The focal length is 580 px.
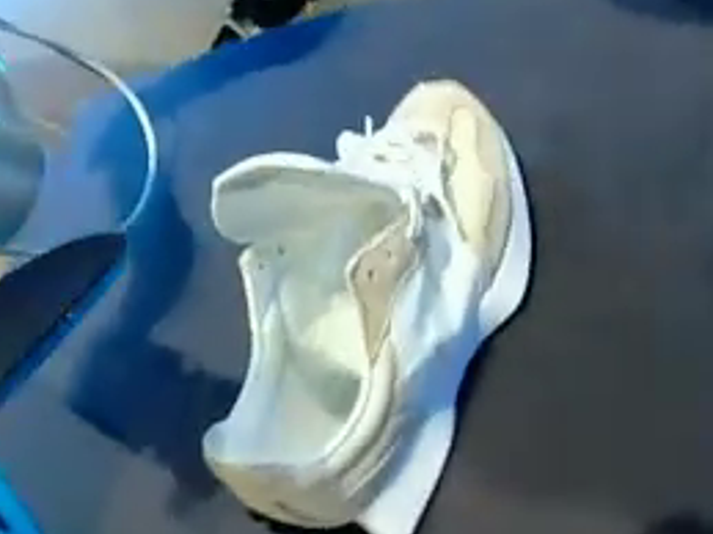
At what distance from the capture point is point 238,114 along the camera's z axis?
0.63 metres

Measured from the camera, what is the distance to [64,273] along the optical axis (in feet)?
0.59

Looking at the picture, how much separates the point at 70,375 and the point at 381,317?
19.45 inches

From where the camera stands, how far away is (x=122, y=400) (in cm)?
52.5

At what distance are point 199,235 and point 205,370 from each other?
158 millimetres

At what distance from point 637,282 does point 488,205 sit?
0.09 m

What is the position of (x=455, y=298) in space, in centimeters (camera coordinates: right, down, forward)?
(5.2, 1.5, 30.4)

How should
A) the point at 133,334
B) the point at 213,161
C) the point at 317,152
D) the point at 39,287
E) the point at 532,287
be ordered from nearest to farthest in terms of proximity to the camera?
the point at 39,287, the point at 532,287, the point at 317,152, the point at 133,334, the point at 213,161

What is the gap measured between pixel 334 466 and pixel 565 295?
165 mm

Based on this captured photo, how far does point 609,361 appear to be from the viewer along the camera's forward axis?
290mm

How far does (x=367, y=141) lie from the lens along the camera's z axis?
0.34m

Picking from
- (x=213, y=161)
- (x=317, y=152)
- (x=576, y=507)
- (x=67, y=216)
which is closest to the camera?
(x=576, y=507)

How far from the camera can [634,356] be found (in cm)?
28.3

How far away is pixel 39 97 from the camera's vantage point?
6.562 feet

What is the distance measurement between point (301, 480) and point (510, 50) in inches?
13.95

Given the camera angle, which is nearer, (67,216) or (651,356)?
(651,356)

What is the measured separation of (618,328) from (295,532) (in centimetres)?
23.1

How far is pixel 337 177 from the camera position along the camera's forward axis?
25.9cm

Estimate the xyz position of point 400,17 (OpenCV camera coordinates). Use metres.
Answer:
(0.057, -0.239, 0.528)

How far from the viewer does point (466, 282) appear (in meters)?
0.31

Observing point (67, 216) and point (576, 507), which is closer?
point (576, 507)

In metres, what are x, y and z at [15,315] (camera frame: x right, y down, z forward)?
(-0.108, 0.012, 0.164)

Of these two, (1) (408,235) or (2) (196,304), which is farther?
(2) (196,304)
